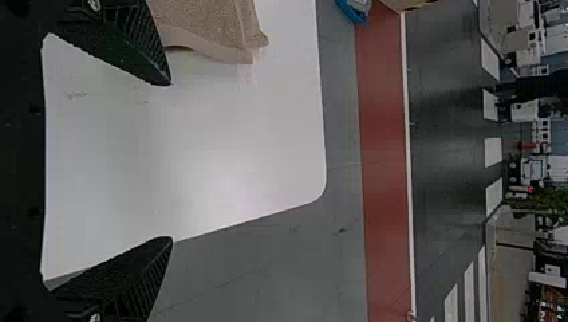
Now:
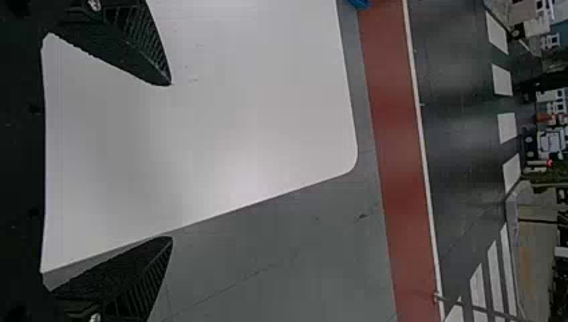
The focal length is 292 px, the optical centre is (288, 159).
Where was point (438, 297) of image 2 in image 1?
[412, 316]
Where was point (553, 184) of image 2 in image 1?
[533, 211]
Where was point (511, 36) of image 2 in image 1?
[503, 64]
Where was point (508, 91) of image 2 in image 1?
[496, 117]
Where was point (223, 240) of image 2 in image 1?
[195, 247]
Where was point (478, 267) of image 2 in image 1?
[454, 288]
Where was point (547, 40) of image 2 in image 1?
[537, 71]
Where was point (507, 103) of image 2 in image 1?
[494, 129]
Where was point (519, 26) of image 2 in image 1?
[511, 55]
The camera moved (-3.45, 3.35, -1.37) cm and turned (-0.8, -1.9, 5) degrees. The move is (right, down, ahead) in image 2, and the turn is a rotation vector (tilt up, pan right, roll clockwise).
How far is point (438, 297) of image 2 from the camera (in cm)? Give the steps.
Match in image 1: (412, 316)
Lens distortion: small
Corrected for the turn = (412, 316) rotated by (0.8, 1.9, -5) degrees = (436, 301)
Shift in y = 301 - 297 = 4 px, too small to triangulate
Depth ≈ 271.3 cm
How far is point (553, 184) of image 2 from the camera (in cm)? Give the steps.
Match in image 1: (533, 211)
Lens distortion: small
Corrected for the turn = (533, 211) rotated by (0.8, 1.9, -5) degrees = (553, 186)
Shift in y = 186 - 184 = 2 px, too small to triangulate
Depth ≈ 677.4 cm
